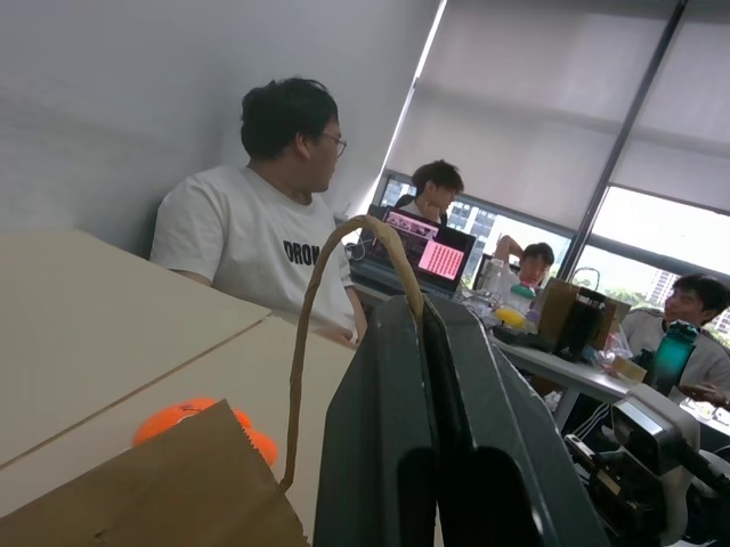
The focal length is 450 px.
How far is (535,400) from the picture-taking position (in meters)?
0.065

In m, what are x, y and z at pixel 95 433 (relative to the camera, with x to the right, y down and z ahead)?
(-0.214, 0.124, 0.361)

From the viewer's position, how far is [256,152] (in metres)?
1.066

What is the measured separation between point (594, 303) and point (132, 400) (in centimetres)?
119.3

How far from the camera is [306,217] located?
112.2 centimetres

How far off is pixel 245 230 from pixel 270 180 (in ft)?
0.508

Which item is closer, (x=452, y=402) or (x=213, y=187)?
(x=452, y=402)

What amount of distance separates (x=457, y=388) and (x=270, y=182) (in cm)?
107.4

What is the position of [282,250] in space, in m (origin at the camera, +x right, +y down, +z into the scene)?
(-0.185, -0.067, 1.046)

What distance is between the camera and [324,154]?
42.08 inches

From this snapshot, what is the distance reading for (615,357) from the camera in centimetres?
128.7

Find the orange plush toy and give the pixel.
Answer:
[167, 421]

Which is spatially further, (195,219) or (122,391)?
(195,219)

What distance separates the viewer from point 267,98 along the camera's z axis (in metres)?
1.023

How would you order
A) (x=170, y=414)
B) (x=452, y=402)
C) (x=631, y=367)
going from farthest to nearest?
(x=631, y=367)
(x=170, y=414)
(x=452, y=402)

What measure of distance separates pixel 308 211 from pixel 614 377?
96.3 cm

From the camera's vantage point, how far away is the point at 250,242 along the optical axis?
100.6 cm

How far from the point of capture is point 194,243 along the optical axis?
95.6 centimetres

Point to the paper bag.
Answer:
(147,490)
